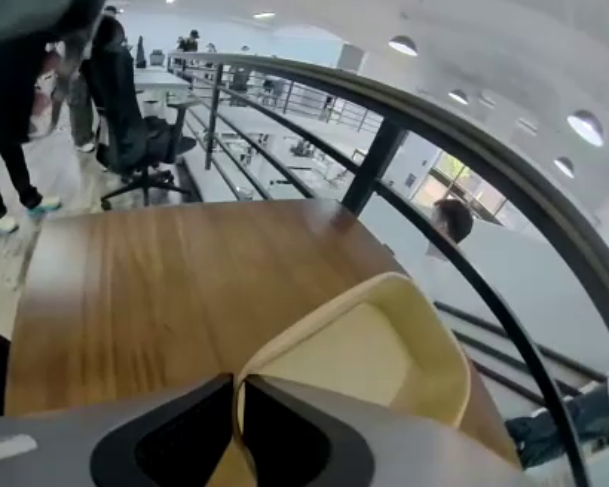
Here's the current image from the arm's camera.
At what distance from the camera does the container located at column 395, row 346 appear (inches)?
6.8 inches
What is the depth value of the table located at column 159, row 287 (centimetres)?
21.7 centimetres
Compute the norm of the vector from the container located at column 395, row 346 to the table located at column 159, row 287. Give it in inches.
9.7 inches
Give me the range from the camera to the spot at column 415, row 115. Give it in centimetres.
45.5 centimetres
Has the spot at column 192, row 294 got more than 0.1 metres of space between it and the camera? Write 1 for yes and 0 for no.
1
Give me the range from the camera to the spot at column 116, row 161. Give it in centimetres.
90.3 centimetres
